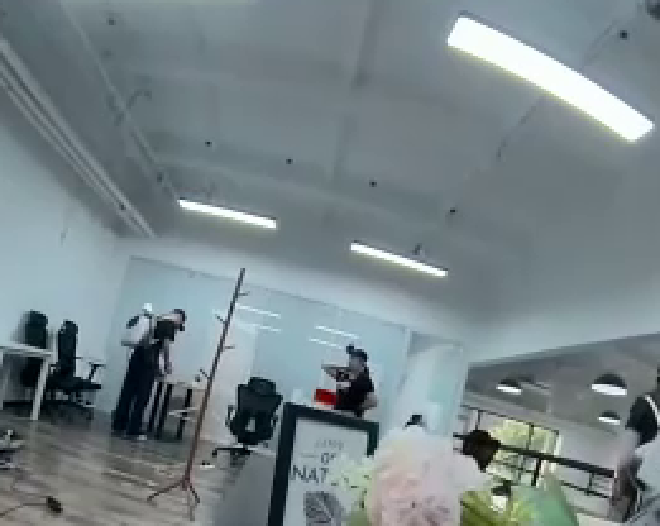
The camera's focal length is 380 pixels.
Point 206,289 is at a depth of 5440 millimeters.
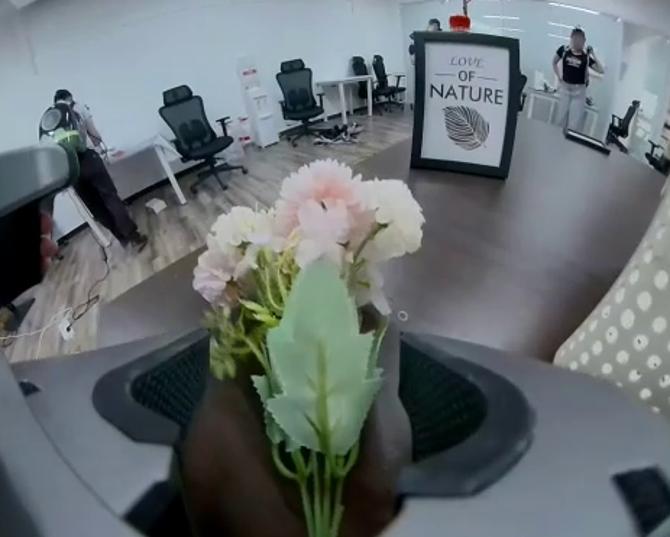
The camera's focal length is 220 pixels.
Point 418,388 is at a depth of 75 millimeters.
